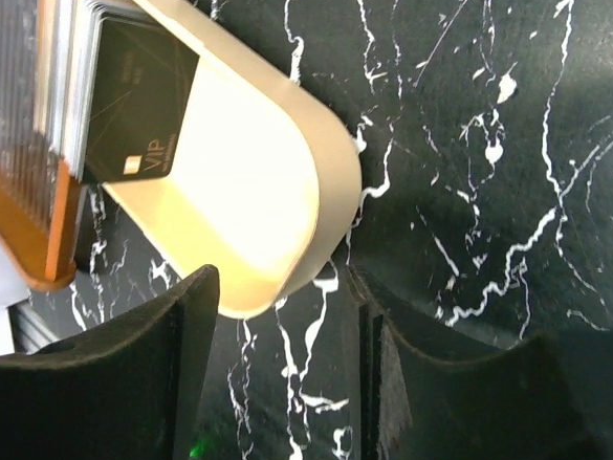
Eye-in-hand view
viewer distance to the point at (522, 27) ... 0.135 m
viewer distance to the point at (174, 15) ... 0.176 m
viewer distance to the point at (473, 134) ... 0.151 m
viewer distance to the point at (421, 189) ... 0.167 m
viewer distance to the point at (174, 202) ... 0.236 m
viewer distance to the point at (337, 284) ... 0.204 m
